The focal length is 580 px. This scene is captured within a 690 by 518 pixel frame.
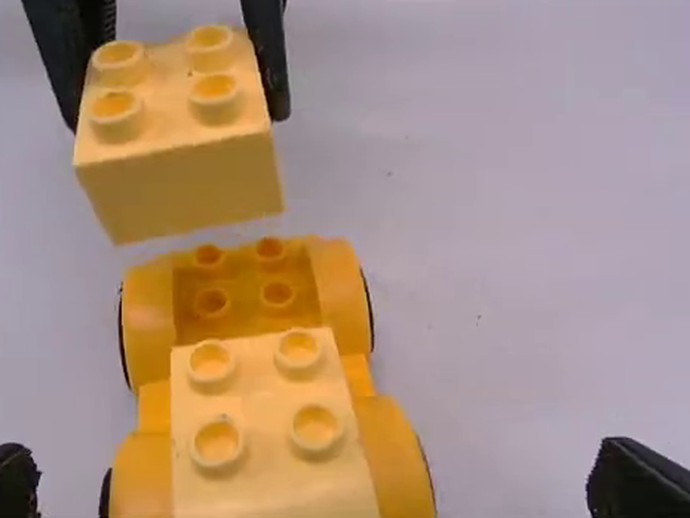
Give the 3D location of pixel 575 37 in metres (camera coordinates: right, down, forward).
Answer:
(0.122, -0.118, 0.315)

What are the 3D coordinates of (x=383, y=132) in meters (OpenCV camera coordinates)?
(0.016, -0.052, 0.241)

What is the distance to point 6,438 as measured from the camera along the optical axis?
0.136 meters

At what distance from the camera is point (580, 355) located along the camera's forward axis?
16.3 centimetres

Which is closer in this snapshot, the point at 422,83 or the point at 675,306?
the point at 675,306

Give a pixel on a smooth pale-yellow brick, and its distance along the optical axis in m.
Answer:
(195,180), 0.095 m

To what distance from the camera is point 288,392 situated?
4.05 inches

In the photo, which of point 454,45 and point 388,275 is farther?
point 454,45

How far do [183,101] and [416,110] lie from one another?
0.562 feet

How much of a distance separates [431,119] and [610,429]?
14.8cm

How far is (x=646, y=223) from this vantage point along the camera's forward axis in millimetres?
205

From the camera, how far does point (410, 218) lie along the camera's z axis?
0.202m

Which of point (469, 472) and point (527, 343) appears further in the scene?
point (527, 343)

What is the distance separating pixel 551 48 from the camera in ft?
0.999

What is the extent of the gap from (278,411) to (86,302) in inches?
3.75

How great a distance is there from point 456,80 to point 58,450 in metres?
0.225

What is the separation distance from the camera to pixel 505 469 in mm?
137

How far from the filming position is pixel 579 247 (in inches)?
7.65
